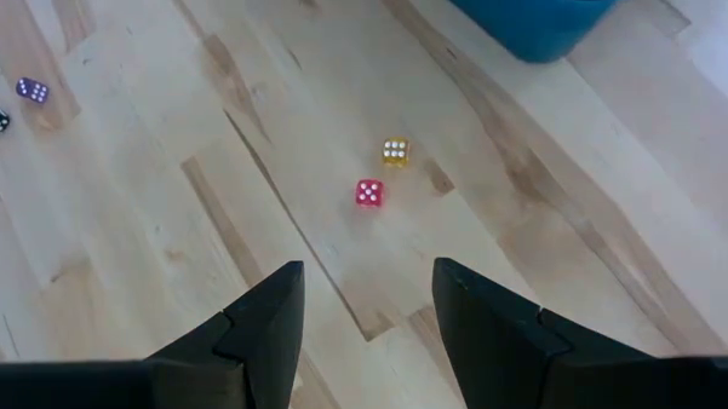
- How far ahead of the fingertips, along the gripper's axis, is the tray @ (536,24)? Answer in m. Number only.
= 0.103
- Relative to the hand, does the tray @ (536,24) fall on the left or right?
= right
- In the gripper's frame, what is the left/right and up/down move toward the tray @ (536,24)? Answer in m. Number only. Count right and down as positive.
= [0.079, -0.074]
